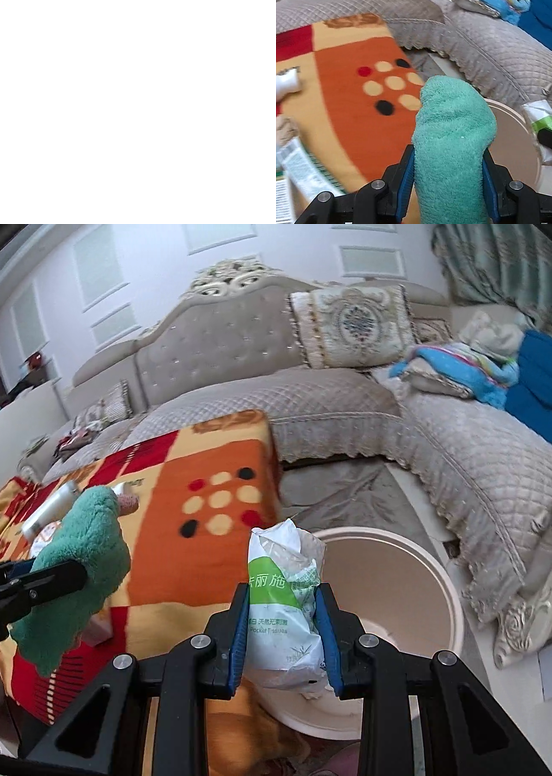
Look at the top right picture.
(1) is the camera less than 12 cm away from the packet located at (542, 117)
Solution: no
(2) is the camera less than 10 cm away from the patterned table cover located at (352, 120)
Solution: no
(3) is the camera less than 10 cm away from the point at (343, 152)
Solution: no
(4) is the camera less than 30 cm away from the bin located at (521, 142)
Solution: no
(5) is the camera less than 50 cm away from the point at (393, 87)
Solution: yes
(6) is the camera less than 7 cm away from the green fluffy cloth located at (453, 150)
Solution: no
